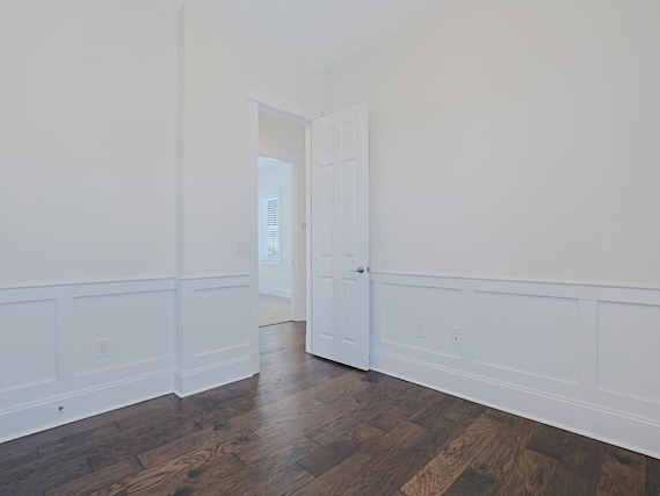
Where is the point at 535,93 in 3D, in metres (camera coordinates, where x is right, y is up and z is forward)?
(1.34, 1.01, 2.34)

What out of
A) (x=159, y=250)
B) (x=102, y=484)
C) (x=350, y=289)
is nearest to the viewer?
(x=102, y=484)

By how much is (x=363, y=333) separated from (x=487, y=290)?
113 centimetres

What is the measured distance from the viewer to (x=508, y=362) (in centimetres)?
246

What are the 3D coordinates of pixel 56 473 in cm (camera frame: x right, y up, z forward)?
(-137, -112, 168)

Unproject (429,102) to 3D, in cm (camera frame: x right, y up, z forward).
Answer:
(80, 117, 285)

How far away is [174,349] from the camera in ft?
8.79

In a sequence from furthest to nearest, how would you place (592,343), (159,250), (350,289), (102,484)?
(350,289) > (159,250) > (592,343) > (102,484)

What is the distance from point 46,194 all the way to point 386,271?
256 centimetres

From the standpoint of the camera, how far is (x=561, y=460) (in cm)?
189

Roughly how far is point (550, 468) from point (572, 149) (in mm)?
1799

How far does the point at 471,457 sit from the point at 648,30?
8.18 feet

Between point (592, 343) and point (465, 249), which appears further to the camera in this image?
point (465, 249)

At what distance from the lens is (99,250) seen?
2.32 meters

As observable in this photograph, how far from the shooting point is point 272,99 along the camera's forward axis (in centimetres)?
317

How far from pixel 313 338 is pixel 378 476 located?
6.28ft

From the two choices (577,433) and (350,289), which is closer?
(577,433)

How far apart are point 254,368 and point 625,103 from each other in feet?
10.3

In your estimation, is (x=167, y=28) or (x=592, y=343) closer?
(x=592, y=343)

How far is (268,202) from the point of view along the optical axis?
819cm

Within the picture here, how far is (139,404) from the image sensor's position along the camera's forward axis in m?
2.44

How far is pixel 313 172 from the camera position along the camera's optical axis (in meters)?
3.56

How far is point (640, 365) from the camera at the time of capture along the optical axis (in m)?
2.02
